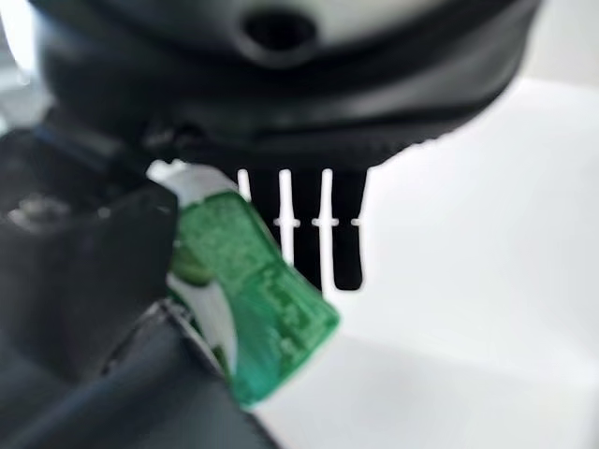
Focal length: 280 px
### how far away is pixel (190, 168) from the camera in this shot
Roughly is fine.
9 cm from the camera.

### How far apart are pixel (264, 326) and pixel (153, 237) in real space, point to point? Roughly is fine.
Around 4 cm, point to point.

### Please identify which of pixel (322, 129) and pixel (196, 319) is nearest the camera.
Pixel (322, 129), by the look of it.

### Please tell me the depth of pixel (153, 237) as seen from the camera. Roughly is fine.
Roughly 6 cm.

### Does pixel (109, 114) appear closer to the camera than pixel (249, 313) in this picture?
yes

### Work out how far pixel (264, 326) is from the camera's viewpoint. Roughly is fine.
It's roughly 8 cm from the lens.

